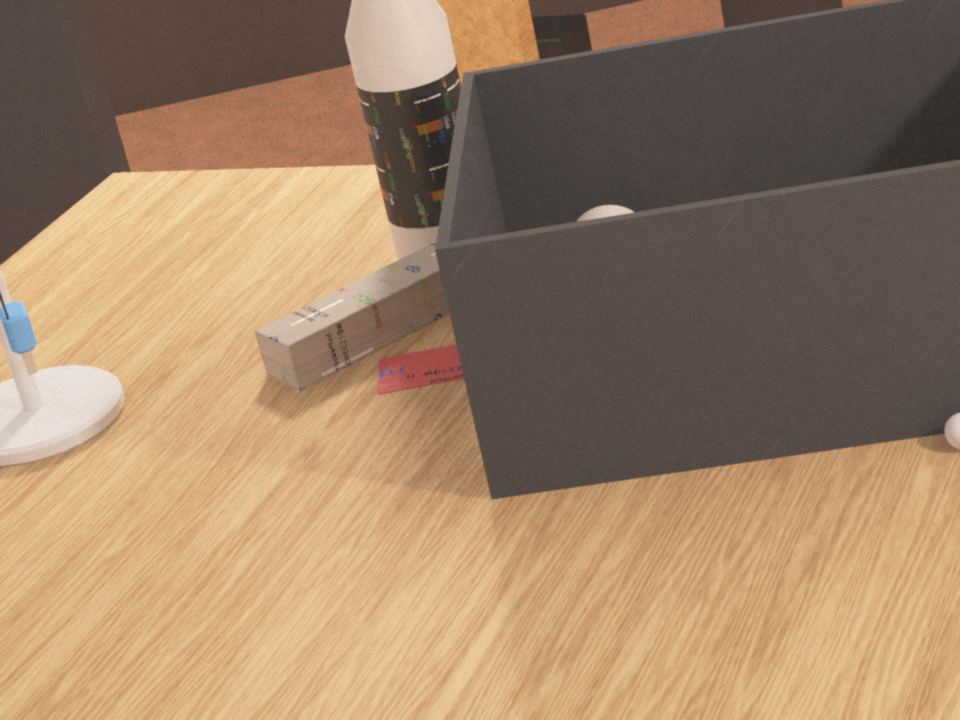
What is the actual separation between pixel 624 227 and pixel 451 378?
276mm

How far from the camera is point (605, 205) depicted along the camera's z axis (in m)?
1.51

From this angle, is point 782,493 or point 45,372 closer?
point 782,493

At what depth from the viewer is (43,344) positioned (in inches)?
65.71

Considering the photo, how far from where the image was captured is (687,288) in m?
1.25

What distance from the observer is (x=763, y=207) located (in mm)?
1228

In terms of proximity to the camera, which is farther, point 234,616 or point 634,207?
point 634,207

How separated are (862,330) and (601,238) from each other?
163 mm

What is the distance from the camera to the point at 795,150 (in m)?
1.52

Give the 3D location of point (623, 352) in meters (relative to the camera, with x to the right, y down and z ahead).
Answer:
(0.084, -0.004, 1.275)

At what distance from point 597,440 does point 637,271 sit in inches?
4.50

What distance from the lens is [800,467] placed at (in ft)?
4.22

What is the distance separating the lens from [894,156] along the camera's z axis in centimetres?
152.2

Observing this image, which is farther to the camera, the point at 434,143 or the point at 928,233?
the point at 434,143

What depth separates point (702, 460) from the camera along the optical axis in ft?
4.28

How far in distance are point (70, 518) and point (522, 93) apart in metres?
0.43

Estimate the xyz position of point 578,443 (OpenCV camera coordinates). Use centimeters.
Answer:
(5.9, 5.0, 130.4)
